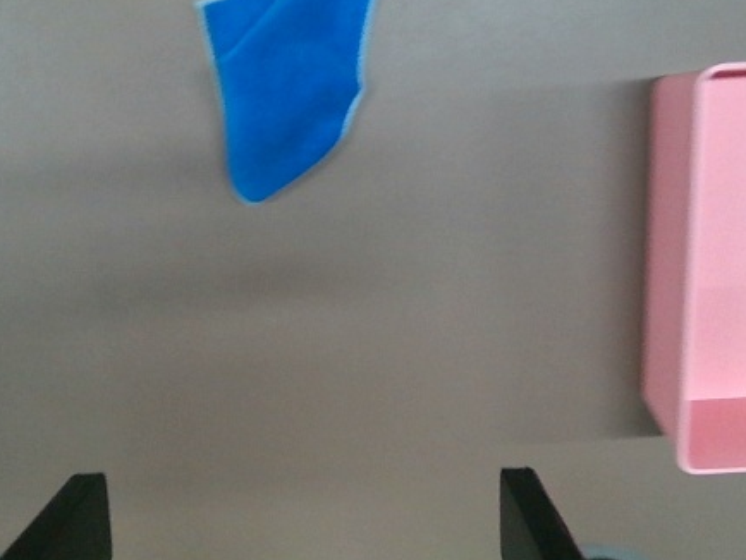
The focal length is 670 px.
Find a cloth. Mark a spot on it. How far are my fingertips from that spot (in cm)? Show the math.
Where the fingertips would meet: pixel (307, 480), depth ≈ 16.4 cm
Cloth: pixel (291, 74), depth ≈ 56.0 cm
Ahead = object depth − fingertip depth = 56.0 − 16.4 = 39.6 cm
Right of the fingertips ≈ -4.0 cm
Down from the fingertips ≈ -19.7 cm
Distance = √(ahead² + right² + down²) = √(39.6² + (-4.0)² + (-19.7)²) = 44.4 cm
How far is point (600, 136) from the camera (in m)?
0.57
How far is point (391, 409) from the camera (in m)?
0.64
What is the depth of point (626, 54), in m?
0.55
